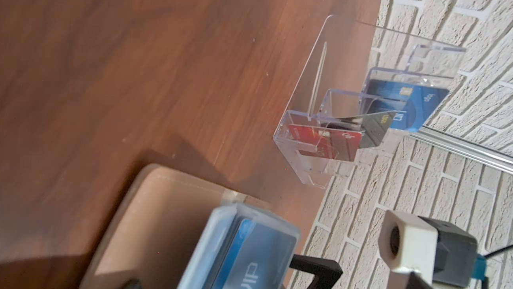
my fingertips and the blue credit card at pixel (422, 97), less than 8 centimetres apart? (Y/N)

N

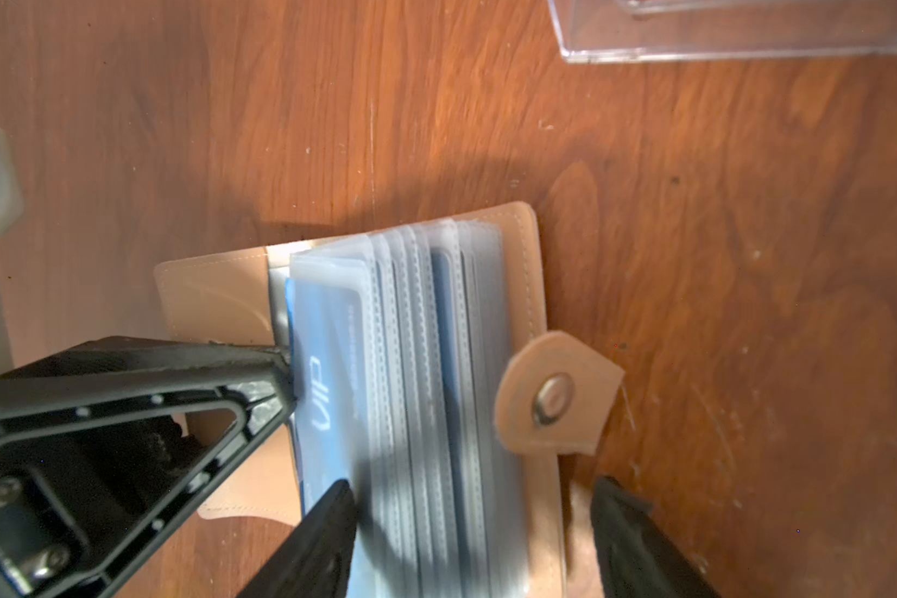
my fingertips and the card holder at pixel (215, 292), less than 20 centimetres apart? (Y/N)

Y

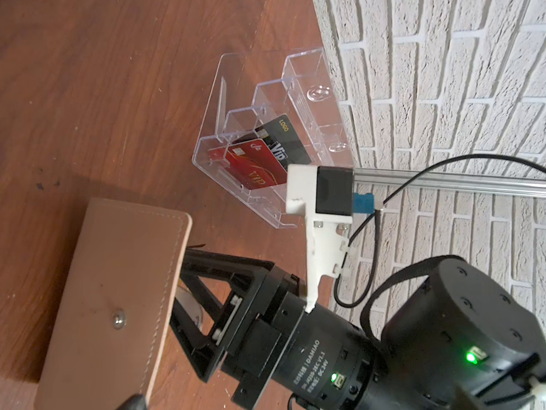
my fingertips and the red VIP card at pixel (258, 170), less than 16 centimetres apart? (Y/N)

N

